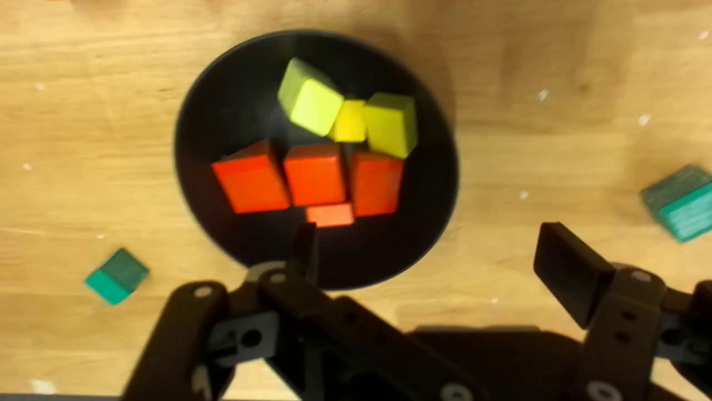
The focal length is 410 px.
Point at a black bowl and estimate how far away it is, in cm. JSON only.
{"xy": [233, 116], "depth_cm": 27.8}
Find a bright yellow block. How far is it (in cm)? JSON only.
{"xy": [310, 98], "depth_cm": 24.2}
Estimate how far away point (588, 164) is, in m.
0.299
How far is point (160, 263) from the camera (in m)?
0.366
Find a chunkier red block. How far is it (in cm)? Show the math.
Position in the image: (376, 169)
Edges: (371, 215), (378, 154)
Span in pixels = √((378 - 371)² + (215 - 154)²) = 61 px
Real span ≈ 4.4 cm
Depth = focal length × real span / span in pixels = 410 × 4.4 / 61 = 29.6 cm
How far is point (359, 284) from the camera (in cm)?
28.0
